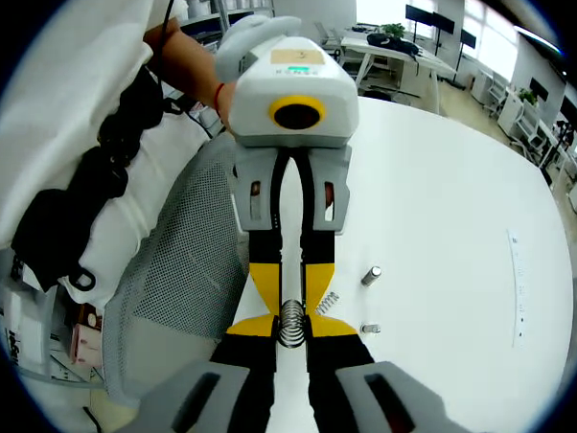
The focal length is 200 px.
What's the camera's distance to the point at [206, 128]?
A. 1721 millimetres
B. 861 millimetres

A

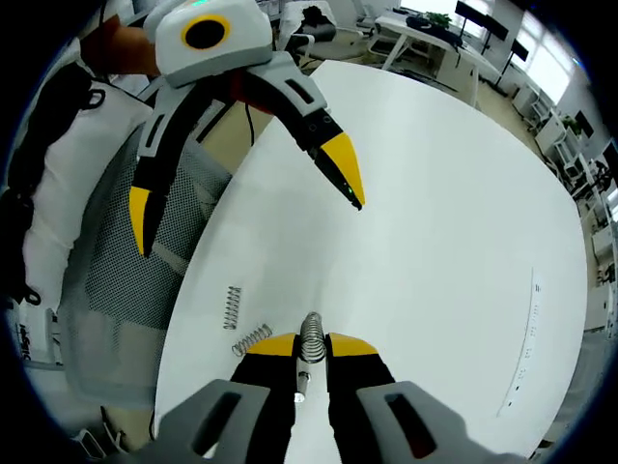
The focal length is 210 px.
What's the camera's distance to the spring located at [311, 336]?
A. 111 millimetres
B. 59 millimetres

A

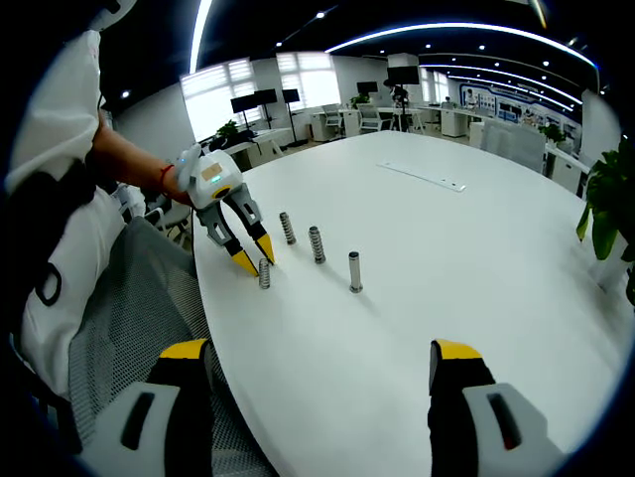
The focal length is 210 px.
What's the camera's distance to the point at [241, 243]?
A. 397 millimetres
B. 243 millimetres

A

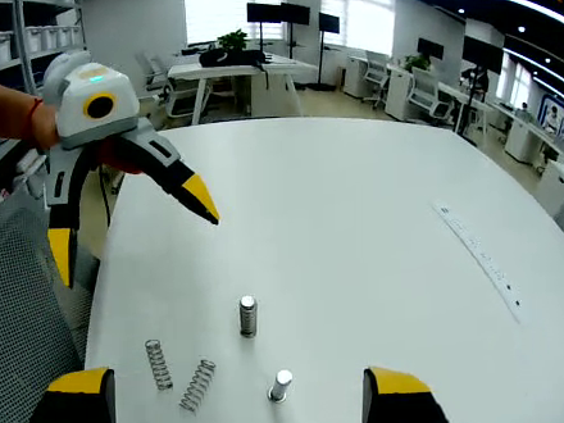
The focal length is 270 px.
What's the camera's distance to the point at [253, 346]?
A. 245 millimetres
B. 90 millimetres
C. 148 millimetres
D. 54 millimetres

A

